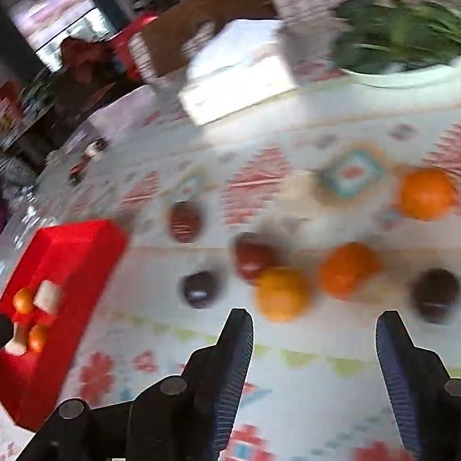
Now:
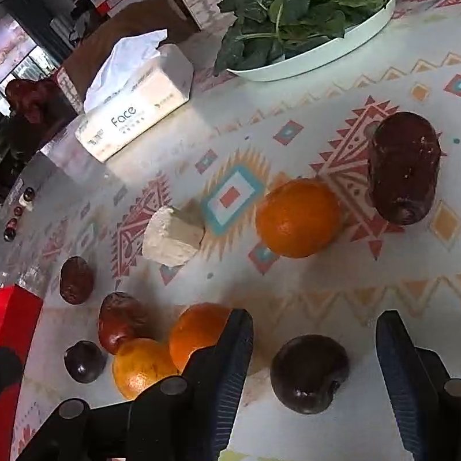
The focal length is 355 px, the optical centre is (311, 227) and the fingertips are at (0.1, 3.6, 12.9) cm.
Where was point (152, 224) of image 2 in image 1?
[288, 182]
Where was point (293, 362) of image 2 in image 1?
[430, 284]
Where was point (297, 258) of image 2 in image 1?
[421, 223]
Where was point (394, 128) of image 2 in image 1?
out of view
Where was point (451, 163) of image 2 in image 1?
out of view
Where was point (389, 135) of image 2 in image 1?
out of view
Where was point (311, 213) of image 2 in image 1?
[443, 193]
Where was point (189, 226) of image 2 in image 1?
[318, 189]
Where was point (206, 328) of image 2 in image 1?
[362, 260]
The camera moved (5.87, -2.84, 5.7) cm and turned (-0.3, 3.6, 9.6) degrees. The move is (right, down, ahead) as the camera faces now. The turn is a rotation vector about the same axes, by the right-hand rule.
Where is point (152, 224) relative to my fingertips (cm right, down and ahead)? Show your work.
Same point in image 1: (288, 182)
Lens distortion: too large to triangulate
Estimated depth ≈ 20.0 cm
Right of the camera ≈ -9.7 cm
Down from the camera ≈ -0.2 cm
From the fingertips = (right, down, depth) - fingertips = (-9.7, -0.2, 20.0) - (0.1, 3.6, 12.9) = (-9.8, -3.8, 7.1) cm
Between the fingers? no
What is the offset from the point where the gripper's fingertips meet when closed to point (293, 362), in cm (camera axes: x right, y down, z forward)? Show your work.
Same point in image 1: (430, 284)
Lens distortion: small
Without the rotation = (430, 284) rotated by (0.3, -3.6, -9.6) degrees = (413, 263)
Disparity in x = 413 - 293 = 120 px
Pixels from centre = 413 - 311 = 102 px
Depth = (focal length × move right - pixels from centre × move ahead) / disparity = (355 × 5.87 - 102 × 5.7) / 120 = (2083.85 - 581.4) / 120 = 1502.45 / 120 = 12.5 cm
Right of the camera ≈ -0.7 cm
Down from the camera ≈ 5.0 cm
From the fingertips = (right, down, depth) - fingertips = (-0.7, 5.0, 12.5) - (0.1, 3.6, 12.9) = (-0.8, 1.4, -0.4) cm
Between the fingers? maybe
